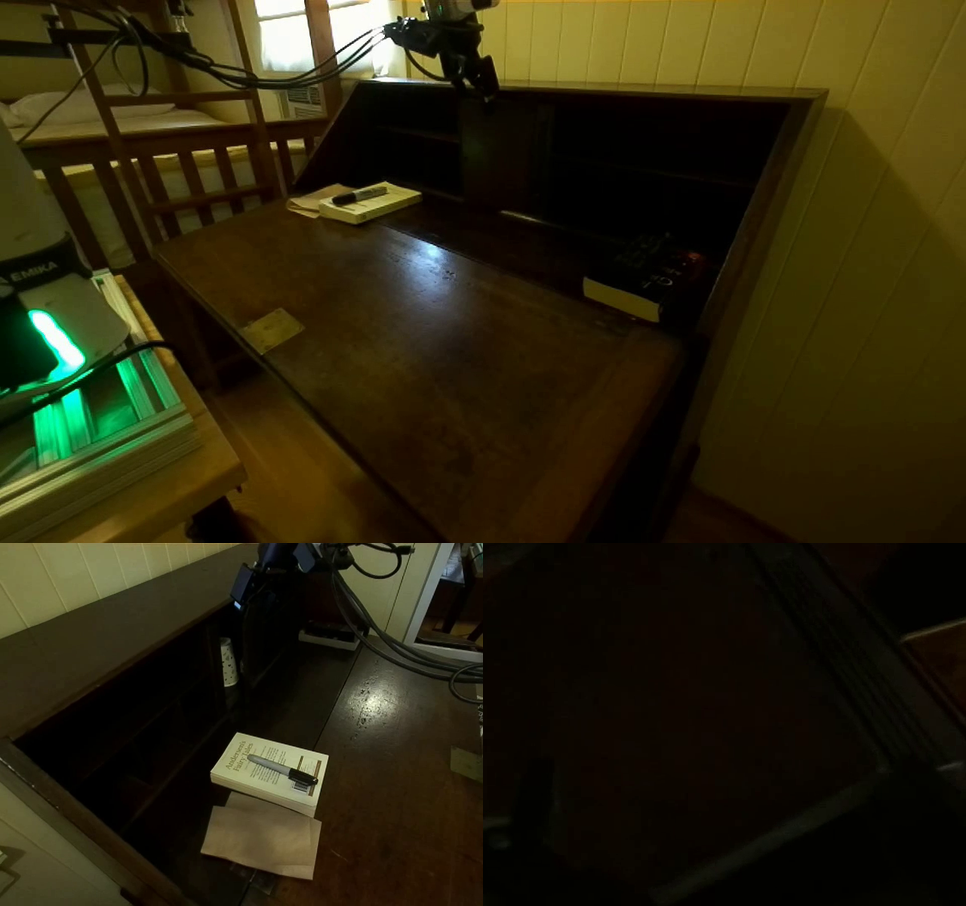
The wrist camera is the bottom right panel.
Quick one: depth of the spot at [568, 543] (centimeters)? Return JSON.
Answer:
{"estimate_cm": 31.1}
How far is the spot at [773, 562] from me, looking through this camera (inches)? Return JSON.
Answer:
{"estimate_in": 12.5}
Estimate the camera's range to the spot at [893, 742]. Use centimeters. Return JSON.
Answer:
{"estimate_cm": 23.4}
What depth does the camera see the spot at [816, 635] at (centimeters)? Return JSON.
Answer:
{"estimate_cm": 27.4}
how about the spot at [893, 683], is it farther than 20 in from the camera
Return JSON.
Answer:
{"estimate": false}
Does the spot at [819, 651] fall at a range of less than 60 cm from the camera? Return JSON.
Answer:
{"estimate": true}
